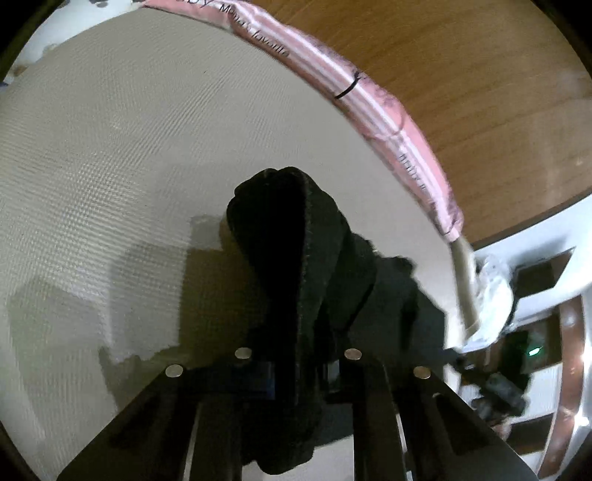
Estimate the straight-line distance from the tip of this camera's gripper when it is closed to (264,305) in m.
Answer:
0.05

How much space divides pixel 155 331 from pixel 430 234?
669 mm

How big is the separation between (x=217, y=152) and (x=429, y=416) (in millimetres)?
217

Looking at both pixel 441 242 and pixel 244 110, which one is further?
pixel 441 242

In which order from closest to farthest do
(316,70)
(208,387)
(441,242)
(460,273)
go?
(208,387) < (316,70) < (441,242) < (460,273)

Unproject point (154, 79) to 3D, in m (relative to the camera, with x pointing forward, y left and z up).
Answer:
(0.142, 0.139, 0.167)

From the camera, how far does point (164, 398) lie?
56 millimetres

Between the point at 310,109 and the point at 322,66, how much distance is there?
3.98 inches

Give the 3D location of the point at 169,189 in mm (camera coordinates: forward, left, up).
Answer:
(141, 91, 43)

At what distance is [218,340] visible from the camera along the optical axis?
5.49 inches

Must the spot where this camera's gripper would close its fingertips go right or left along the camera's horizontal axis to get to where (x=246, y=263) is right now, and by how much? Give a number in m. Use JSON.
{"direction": "left", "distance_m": 0.038}

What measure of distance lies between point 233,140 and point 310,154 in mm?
110

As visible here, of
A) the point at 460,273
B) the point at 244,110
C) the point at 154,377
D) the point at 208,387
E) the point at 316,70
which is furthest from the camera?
the point at 460,273

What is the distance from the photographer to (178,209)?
0.469ft

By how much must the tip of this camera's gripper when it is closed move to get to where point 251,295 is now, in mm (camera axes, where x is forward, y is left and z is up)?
(36, 34, 1)

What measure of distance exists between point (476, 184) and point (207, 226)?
0.91 m

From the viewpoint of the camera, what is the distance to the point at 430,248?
0.54 meters

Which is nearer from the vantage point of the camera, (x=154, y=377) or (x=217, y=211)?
(x=154, y=377)

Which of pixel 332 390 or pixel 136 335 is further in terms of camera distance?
pixel 136 335

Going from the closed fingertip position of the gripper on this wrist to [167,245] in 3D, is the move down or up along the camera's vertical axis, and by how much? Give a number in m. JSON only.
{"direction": "up", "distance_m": 0.038}

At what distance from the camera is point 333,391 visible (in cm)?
6.8

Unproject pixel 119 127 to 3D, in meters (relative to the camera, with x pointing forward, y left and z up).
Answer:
(0.117, 0.137, 0.095)

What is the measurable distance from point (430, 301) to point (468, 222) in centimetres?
72.2

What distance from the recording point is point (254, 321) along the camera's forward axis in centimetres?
16.1

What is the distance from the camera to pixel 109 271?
102 millimetres

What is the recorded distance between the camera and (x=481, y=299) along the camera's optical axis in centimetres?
91.8

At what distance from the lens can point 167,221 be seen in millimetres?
136
